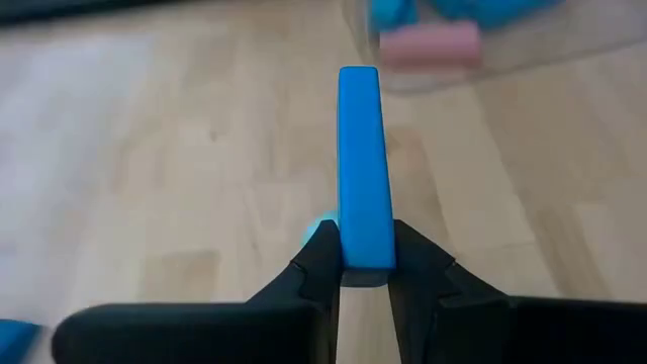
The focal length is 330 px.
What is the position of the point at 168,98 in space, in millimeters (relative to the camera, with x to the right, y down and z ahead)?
(-134, -74, 278)

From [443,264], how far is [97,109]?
1.032ft

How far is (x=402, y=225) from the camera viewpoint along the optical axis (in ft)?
0.33

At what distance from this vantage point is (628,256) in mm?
176

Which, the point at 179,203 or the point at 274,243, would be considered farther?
the point at 179,203

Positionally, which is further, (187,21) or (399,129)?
(187,21)

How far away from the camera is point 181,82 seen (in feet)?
0.94

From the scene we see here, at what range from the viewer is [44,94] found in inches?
11.72

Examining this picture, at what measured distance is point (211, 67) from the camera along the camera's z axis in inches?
11.49

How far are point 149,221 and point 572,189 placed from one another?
271 mm

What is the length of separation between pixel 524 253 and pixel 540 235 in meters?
0.02

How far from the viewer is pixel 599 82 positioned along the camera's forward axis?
23.8 cm

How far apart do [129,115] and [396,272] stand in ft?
0.90

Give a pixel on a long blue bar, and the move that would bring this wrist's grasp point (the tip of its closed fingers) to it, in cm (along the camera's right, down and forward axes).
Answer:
(363,173), offset (0.1, -2.3, -1.4)

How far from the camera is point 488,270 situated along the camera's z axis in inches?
7.09

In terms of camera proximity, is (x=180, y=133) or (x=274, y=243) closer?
(x=274, y=243)

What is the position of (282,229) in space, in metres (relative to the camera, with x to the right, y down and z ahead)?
(-0.027, 0.027, 0.205)

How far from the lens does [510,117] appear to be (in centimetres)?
23.0
